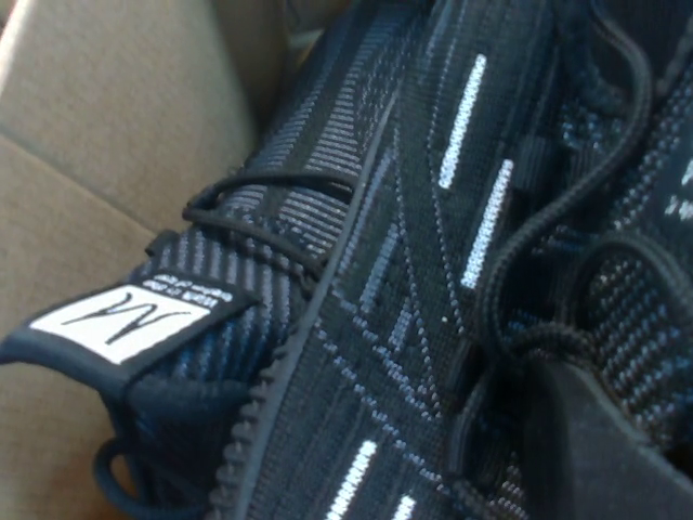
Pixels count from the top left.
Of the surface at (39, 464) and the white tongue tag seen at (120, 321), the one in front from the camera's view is the white tongue tag seen at (120, 321).
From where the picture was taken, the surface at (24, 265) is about 18.1 cm away.
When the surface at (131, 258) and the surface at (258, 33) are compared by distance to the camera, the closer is the surface at (131, 258).
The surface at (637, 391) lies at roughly 9.8 cm from the camera.
